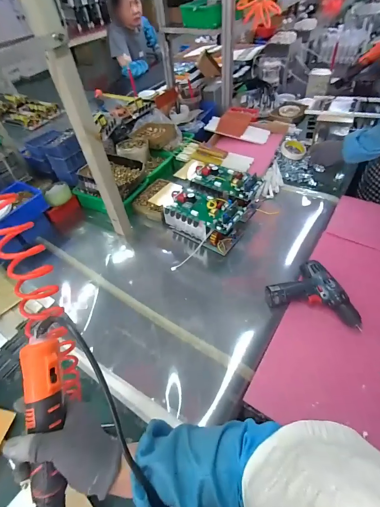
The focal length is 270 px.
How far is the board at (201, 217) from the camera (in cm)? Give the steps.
Opposite edges: (163, 206), (240, 236)
Physical size ≈ 26.0 cm
Size in pixels = √((240 - 163)² + (236 - 206)²) = 83 px
Distance = focal length × physical size / size in pixels = 270 × 26.0 / 83 = 84.6 cm
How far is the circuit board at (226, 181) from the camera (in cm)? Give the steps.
Opposite edges: (195, 170), (257, 191)
Physical size ≈ 22.1 cm
Size in pixels = √((257 - 195)² + (191 - 170)²) = 65 px
Distance = focal length × physical size / size in pixels = 270 × 22.1 / 65 = 91.8 cm
